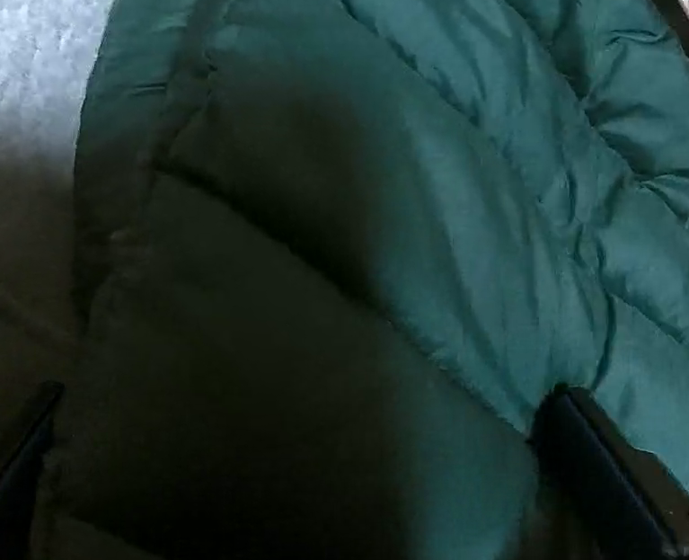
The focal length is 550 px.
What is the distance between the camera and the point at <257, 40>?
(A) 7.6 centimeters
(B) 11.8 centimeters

(A)

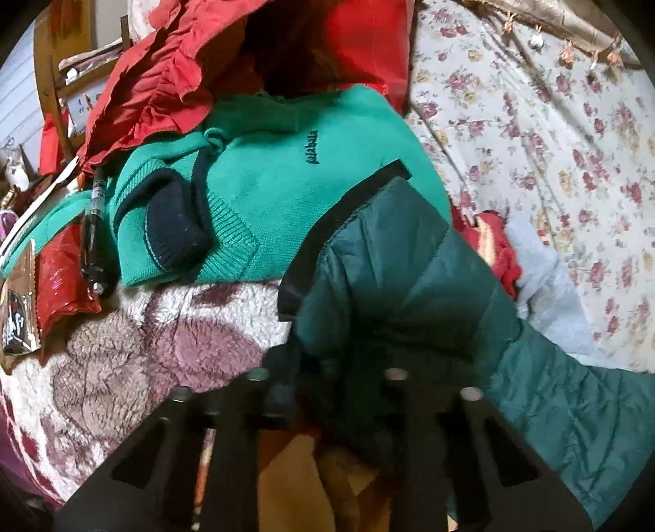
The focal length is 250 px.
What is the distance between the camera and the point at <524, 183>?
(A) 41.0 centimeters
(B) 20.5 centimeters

(B)

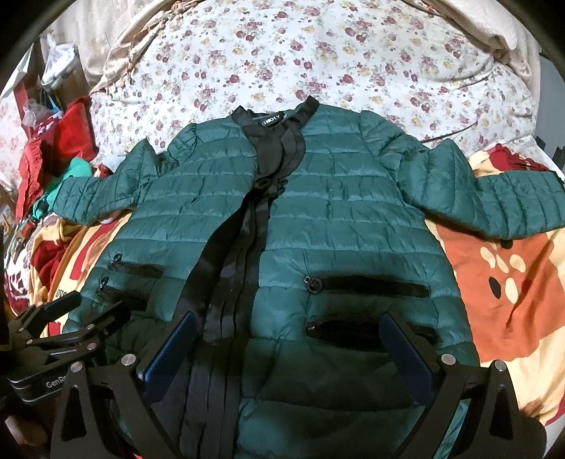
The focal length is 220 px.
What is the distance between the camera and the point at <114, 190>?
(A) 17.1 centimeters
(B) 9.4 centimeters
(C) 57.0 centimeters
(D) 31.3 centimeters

(D)

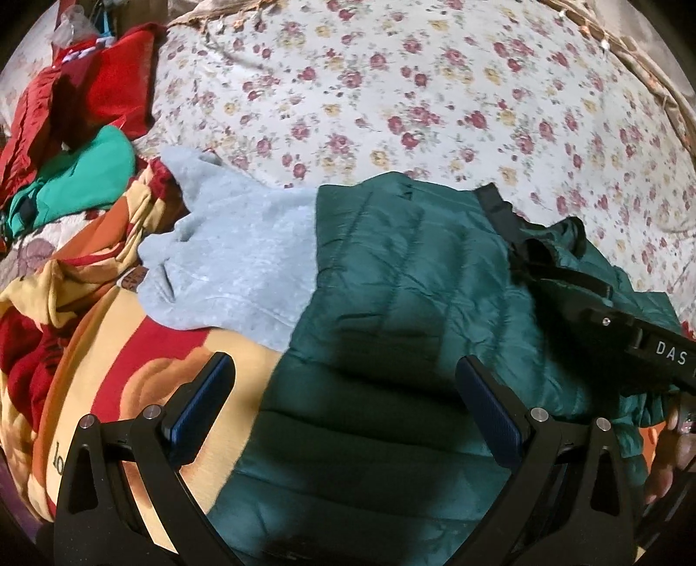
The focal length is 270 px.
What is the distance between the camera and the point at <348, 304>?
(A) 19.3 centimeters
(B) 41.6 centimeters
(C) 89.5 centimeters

(A)

